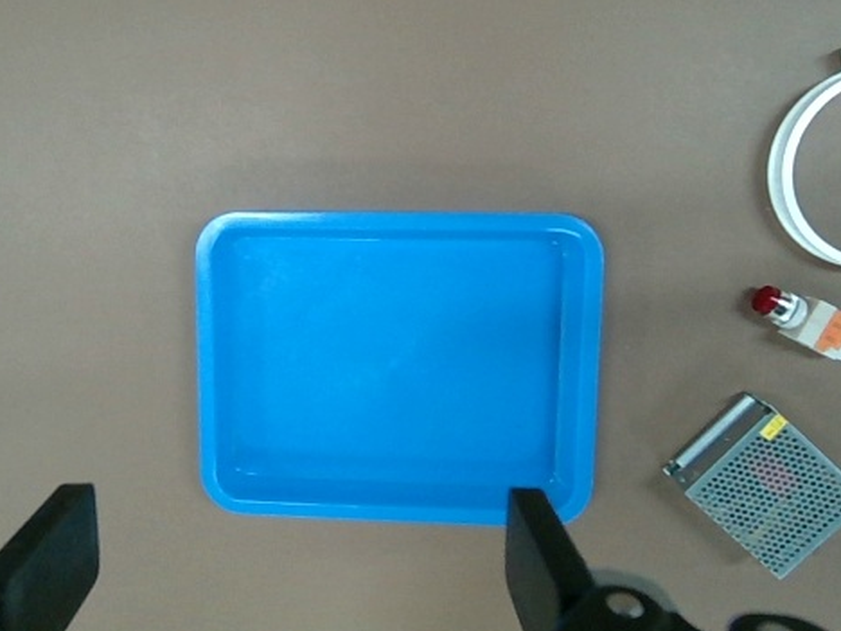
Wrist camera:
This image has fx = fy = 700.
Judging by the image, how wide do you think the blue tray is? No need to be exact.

Probably around 336 mm.

